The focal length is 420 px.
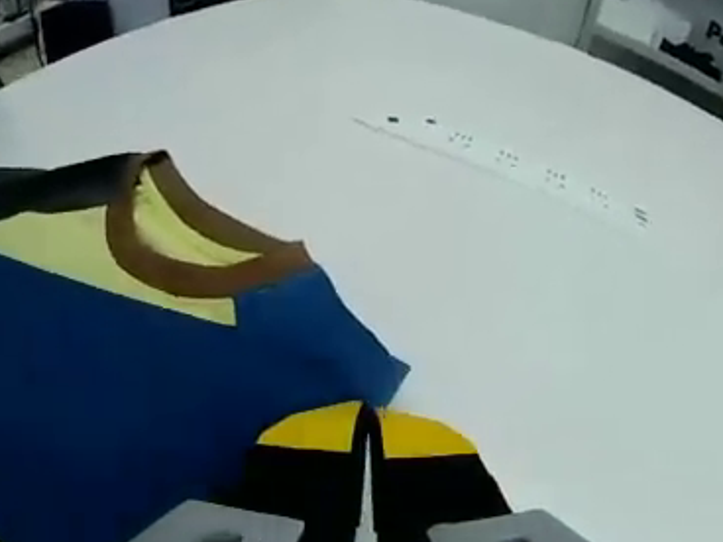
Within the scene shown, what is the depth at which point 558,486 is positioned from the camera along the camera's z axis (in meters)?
0.145

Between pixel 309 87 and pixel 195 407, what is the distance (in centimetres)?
31.9

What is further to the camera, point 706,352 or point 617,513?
point 706,352

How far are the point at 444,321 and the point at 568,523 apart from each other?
11.5cm

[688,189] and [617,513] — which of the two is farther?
[688,189]

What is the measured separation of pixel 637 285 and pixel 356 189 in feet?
0.652

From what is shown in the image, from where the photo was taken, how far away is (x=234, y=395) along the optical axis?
0.159m

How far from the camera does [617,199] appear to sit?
29.9cm

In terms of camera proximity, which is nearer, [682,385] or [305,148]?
[682,385]

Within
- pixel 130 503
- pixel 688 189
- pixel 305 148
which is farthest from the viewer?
pixel 688 189

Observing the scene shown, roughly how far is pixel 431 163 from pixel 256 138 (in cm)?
13.4

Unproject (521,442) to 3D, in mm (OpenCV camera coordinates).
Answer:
(68, 76, 159)

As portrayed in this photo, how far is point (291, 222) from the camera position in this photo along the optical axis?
237 mm

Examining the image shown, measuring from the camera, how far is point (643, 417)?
16.6cm

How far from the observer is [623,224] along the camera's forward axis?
274 mm

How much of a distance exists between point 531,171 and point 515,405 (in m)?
0.206

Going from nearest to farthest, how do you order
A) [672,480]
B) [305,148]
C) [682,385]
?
[672,480], [682,385], [305,148]

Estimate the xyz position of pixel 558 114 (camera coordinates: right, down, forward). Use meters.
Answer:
(0.222, -0.168, 0.402)

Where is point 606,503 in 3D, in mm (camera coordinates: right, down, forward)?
(104, 105, 137)

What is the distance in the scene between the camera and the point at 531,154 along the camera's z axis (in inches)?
12.92

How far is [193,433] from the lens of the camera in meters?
0.144

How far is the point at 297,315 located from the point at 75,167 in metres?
0.201

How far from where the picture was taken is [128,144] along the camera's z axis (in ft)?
0.911
